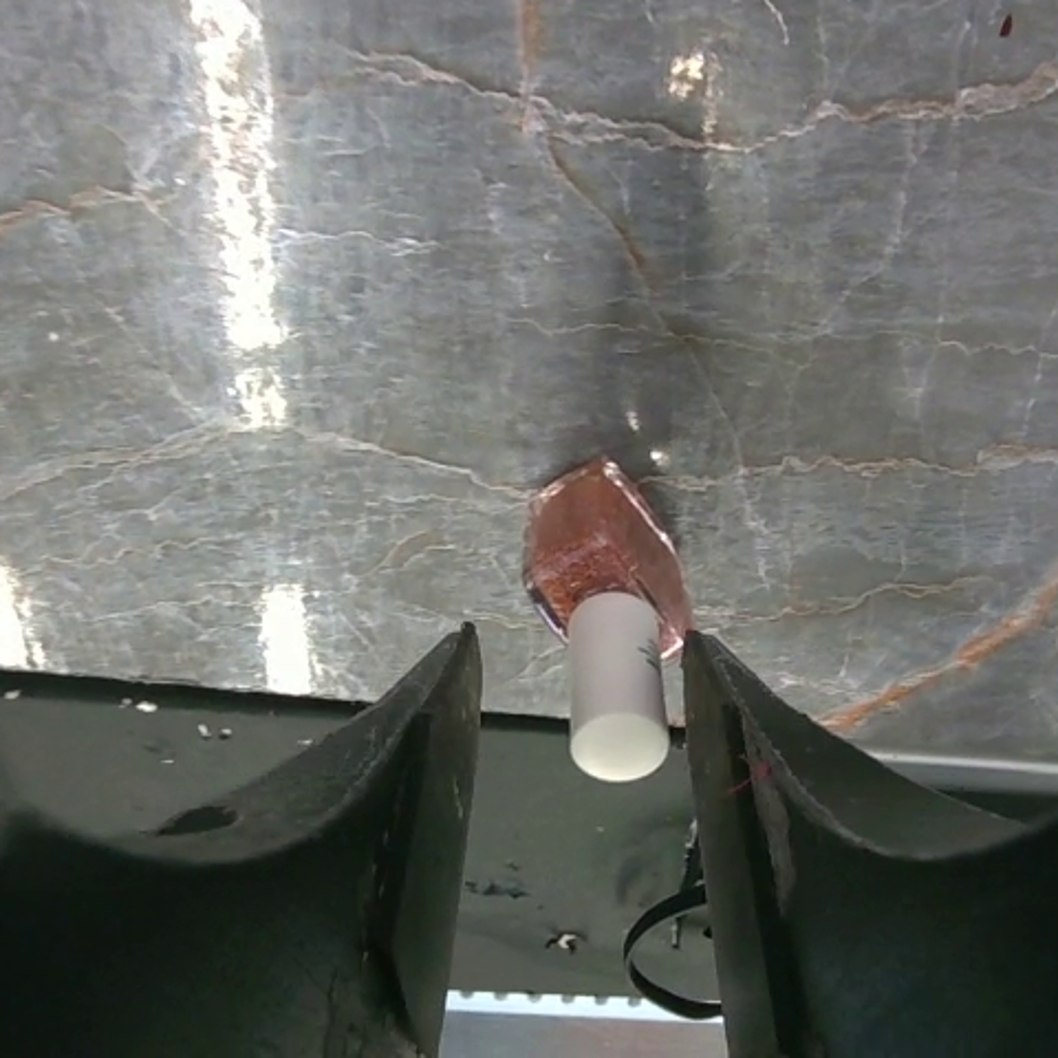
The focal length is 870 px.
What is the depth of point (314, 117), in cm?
14.4
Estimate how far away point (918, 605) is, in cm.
20.1
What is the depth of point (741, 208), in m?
0.153
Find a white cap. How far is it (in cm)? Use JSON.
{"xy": [620, 739], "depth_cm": 13.0}
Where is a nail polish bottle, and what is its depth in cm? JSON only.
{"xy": [605, 583], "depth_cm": 15.4}
